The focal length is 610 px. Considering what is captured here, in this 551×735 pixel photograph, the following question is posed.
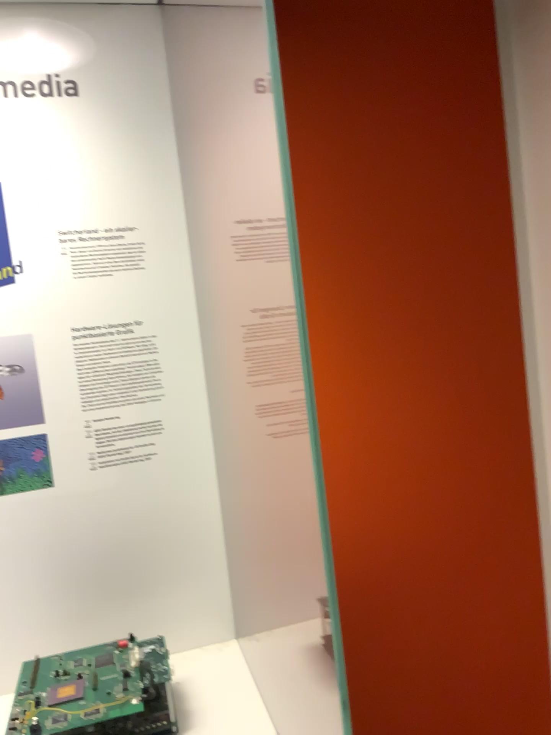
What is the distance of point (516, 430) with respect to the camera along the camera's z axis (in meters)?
1.27

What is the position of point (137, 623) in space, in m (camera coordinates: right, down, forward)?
(-0.19, 0.37, 0.86)

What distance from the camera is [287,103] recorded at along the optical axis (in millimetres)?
1089

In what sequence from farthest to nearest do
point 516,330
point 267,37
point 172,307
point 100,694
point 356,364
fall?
point 516,330 → point 356,364 → point 100,694 → point 172,307 → point 267,37

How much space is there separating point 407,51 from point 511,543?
101cm

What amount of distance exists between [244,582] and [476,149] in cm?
93

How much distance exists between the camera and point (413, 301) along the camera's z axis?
1181 millimetres

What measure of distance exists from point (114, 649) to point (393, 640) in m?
0.60

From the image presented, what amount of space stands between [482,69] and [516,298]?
46 cm

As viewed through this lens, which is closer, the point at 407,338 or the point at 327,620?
the point at 327,620

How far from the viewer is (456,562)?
48.6 inches

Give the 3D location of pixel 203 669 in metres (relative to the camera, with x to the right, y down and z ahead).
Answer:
(-0.11, 0.47, 0.93)

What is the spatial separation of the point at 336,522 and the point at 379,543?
0.35ft

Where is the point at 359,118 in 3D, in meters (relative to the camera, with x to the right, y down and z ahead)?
(0.16, -0.45, 1.13)

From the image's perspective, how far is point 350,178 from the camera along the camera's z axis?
1129mm

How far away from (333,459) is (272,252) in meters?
0.56

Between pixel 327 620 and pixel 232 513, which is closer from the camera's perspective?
pixel 232 513

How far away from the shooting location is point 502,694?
1.27m

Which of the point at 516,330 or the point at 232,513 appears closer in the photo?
the point at 232,513

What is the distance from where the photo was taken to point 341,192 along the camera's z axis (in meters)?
1.13

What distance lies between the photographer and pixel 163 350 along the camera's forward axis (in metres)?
0.71

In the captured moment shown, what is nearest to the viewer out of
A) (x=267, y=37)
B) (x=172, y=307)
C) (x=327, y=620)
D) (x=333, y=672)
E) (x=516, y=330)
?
(x=267, y=37)

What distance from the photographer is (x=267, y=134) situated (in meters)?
0.67
